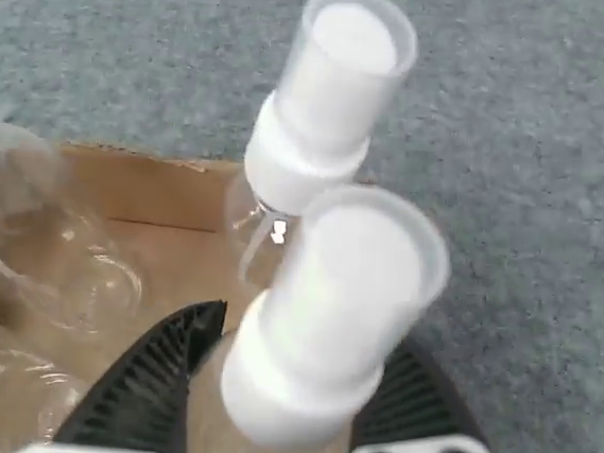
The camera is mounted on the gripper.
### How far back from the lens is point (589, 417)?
0.233 meters

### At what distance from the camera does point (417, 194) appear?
0.306 meters

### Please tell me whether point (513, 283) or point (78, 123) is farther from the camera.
point (78, 123)

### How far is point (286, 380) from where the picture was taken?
0.092 meters

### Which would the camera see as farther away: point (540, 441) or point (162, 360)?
point (540, 441)

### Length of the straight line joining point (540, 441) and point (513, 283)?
0.082 meters

